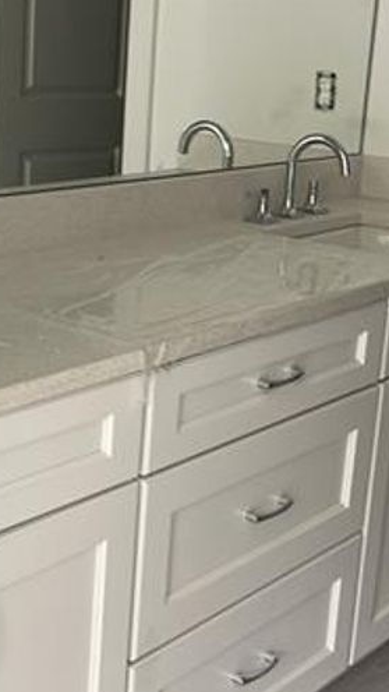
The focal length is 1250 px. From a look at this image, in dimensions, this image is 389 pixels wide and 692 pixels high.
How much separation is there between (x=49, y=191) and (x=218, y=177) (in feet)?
1.72

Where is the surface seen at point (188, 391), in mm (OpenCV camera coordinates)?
(-8, 62, 1724)

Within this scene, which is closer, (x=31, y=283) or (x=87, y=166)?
(x=31, y=283)

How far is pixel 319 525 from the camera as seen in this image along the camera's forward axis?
2159 mm

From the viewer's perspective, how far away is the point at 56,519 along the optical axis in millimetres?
1533

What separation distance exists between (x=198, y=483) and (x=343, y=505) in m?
0.52

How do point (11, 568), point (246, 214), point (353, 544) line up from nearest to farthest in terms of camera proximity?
point (11, 568) < point (353, 544) < point (246, 214)

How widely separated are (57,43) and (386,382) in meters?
0.85

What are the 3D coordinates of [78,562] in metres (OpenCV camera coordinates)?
(-0.15, 0.28, 1.60)

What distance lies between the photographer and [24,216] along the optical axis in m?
2.16

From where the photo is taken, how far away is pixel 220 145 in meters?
2.66

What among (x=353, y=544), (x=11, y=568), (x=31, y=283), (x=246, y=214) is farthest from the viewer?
(x=246, y=214)

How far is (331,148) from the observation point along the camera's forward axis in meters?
2.66

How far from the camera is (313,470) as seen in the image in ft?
6.91

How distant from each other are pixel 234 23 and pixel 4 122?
0.76 meters

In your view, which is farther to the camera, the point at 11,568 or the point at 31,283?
the point at 31,283

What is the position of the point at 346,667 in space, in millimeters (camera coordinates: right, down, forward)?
(285, 604, 2374)

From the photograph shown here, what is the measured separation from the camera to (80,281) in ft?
6.50

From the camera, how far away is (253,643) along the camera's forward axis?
6.71 ft

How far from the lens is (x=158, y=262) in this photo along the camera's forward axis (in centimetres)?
217

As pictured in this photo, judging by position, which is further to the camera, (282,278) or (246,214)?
(246,214)

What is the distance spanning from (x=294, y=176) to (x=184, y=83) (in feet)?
1.22

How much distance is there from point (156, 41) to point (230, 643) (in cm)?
118
